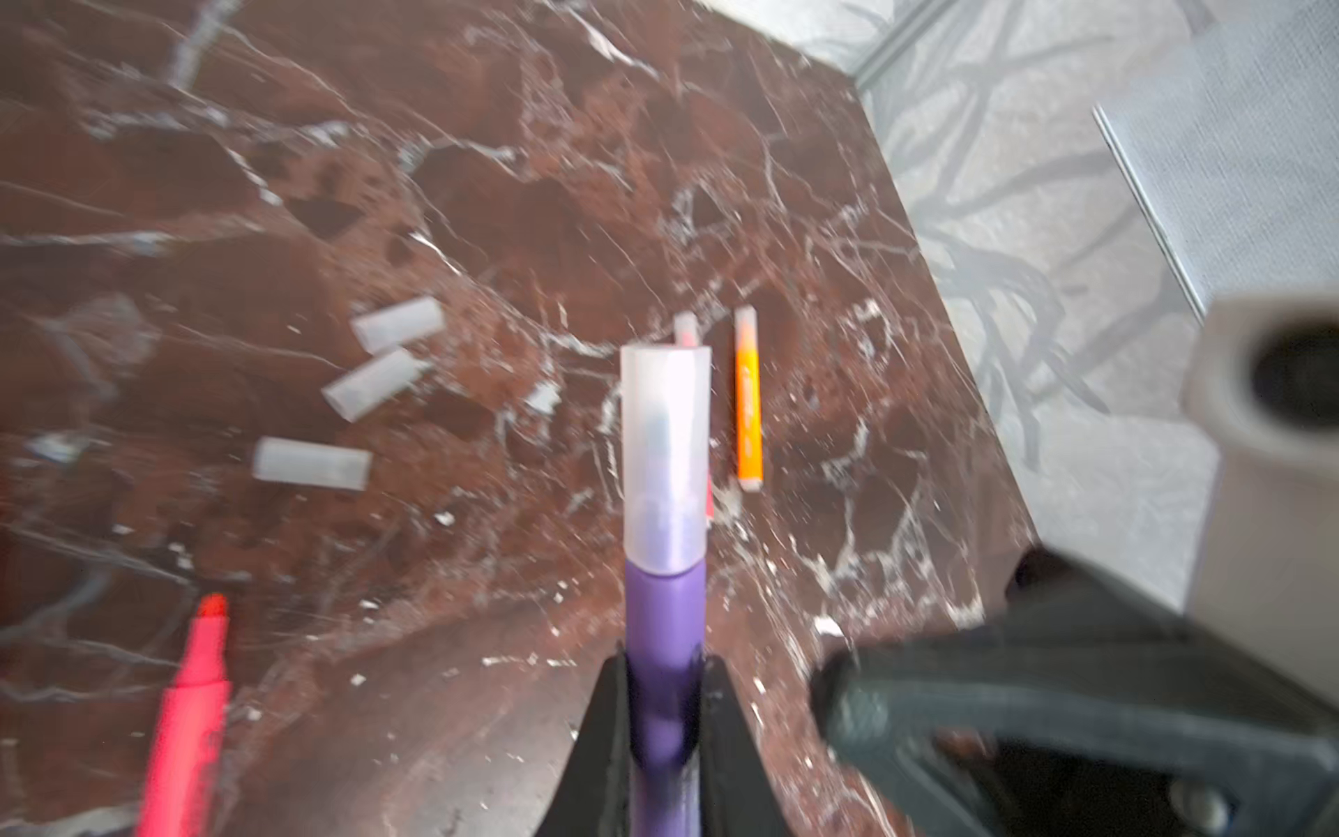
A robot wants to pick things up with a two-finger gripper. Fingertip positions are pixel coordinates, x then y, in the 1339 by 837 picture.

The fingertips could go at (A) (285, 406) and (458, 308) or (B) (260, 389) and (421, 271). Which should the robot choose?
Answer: A

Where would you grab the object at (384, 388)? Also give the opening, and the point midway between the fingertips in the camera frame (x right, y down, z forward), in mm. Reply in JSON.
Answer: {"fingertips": [[299, 422], [455, 303]], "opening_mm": 88, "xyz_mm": [-133, -27, 221]}

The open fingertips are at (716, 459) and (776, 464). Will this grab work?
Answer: No

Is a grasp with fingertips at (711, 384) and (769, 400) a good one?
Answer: Yes

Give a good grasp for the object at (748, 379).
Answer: [[711, 389], [770, 410]]

